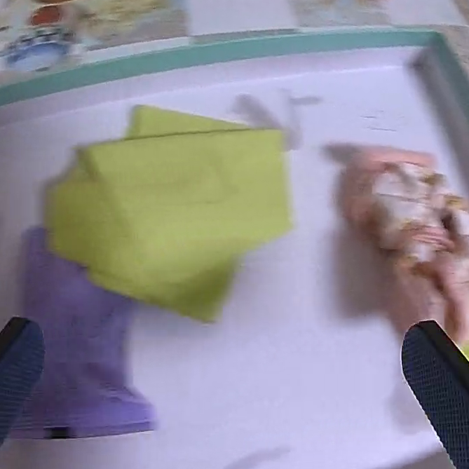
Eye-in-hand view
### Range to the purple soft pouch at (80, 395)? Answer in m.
0.142 metres

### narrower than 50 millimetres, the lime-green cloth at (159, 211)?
No

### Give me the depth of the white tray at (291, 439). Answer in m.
0.163 metres

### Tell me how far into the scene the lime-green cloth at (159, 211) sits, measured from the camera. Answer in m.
0.169 metres

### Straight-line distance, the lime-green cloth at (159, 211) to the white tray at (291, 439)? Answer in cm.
11.3 centimetres

